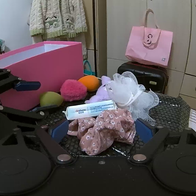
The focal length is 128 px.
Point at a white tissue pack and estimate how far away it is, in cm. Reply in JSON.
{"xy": [89, 111], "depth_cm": 19.8}
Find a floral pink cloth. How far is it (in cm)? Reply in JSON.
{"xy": [105, 129], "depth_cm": 14.8}
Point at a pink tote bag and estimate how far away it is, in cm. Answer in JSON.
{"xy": [149, 46], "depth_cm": 79.8}
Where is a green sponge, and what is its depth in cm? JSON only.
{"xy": [51, 99], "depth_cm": 24.1}
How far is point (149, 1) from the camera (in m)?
0.729
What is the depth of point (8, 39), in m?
1.129
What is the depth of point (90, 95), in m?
0.298
